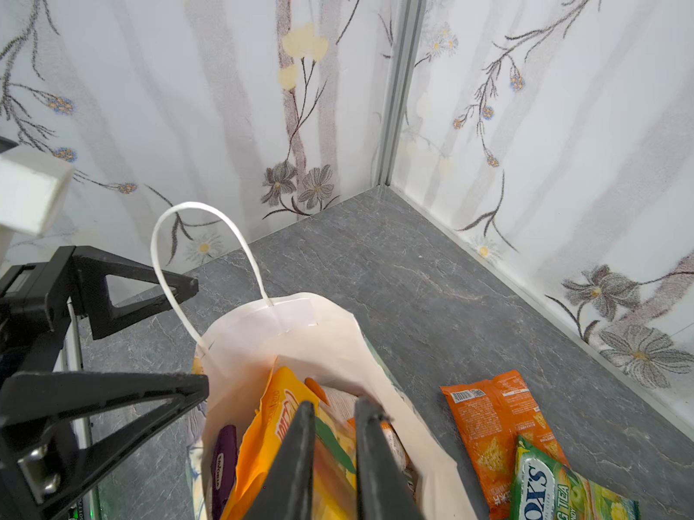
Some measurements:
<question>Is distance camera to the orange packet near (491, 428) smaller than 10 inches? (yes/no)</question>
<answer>no</answer>
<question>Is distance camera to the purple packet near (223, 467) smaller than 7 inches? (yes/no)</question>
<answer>no</answer>
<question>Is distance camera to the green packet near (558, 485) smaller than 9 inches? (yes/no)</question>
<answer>no</answer>
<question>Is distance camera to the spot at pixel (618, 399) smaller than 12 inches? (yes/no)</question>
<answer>no</answer>
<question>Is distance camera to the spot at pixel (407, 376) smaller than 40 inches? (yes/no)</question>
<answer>yes</answer>
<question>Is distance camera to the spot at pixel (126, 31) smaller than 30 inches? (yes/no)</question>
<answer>yes</answer>
